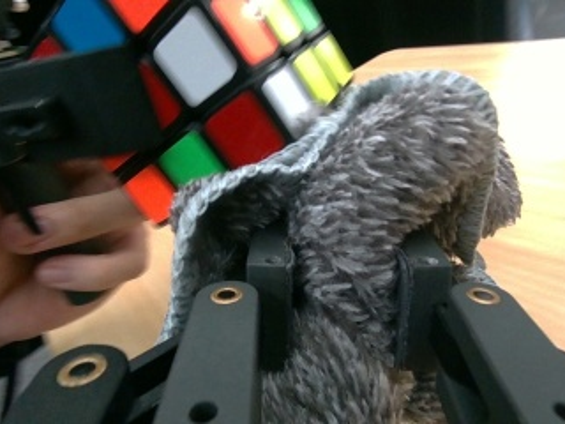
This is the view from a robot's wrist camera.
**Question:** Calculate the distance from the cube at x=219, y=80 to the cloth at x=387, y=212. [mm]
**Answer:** 50

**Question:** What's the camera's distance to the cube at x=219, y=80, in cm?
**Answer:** 9.1

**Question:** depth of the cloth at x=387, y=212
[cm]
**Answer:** 7.9

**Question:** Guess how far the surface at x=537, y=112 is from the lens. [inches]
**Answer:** 12.8

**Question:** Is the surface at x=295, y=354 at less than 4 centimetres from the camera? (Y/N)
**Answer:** N

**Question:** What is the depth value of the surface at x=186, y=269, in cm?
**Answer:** 8.9

